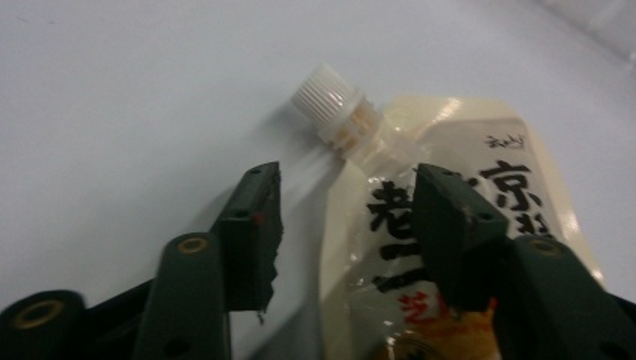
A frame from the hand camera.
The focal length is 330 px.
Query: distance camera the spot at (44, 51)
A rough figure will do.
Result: 13 cm.
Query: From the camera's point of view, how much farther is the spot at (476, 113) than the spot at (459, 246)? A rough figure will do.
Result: 6 cm.
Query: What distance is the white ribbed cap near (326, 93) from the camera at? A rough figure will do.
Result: 11 cm.
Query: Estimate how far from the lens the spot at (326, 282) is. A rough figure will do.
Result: 10 cm.
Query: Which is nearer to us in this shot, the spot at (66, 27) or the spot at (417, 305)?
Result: The spot at (417, 305).
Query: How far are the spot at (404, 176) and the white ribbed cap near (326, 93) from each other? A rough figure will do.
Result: 4 cm.
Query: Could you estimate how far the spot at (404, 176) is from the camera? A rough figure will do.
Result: 11 cm.
